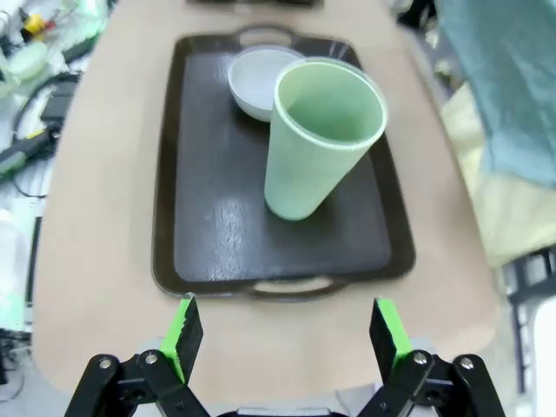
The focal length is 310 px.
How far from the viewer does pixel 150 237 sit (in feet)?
1.082

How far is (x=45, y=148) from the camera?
1.572 ft

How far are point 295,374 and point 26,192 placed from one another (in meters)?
0.571

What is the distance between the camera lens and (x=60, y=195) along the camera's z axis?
33.0cm

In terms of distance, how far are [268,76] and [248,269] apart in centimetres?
26.2

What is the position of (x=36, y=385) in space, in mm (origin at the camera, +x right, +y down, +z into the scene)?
(-933, 655, 824)

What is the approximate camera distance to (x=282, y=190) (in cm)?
29.5

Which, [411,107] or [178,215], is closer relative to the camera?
[178,215]

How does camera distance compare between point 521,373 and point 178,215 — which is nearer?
point 178,215

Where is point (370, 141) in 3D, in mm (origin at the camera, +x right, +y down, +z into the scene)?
(65, -53, 210)

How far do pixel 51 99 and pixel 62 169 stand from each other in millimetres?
349

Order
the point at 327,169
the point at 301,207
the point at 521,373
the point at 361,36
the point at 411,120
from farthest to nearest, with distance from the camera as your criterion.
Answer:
1. the point at 521,373
2. the point at 361,36
3. the point at 411,120
4. the point at 301,207
5. the point at 327,169

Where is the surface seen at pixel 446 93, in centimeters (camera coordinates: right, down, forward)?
(116.1, -84.3, 182.8)

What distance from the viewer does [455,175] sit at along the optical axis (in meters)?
0.428

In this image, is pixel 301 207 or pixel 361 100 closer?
pixel 361 100

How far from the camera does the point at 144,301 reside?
303mm

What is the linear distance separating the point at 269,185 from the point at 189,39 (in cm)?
29.7

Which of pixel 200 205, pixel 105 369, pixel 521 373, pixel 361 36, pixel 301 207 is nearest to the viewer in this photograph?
pixel 105 369

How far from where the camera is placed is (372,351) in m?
0.315

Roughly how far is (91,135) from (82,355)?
0.281 metres

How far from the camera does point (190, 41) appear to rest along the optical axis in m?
0.428

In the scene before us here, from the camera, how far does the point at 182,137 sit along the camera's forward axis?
1.235 ft

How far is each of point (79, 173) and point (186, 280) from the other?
0.665ft
